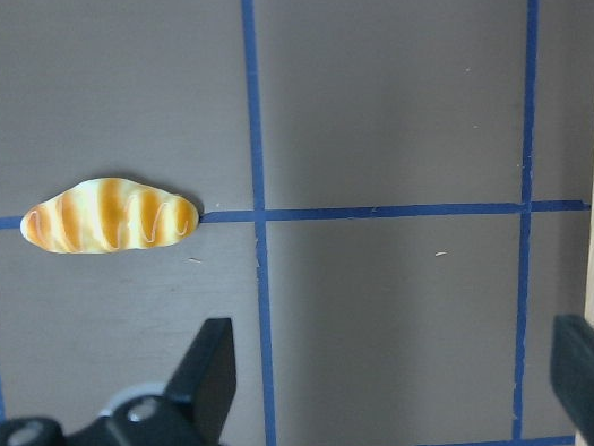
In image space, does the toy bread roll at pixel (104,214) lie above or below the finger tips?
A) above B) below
A
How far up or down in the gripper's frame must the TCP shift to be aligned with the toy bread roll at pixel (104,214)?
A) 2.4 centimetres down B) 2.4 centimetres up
A
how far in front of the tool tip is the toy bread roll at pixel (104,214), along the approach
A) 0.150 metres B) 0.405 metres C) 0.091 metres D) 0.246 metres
D
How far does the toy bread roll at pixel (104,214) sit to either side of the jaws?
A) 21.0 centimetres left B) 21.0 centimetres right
A
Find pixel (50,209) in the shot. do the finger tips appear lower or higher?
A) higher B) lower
B
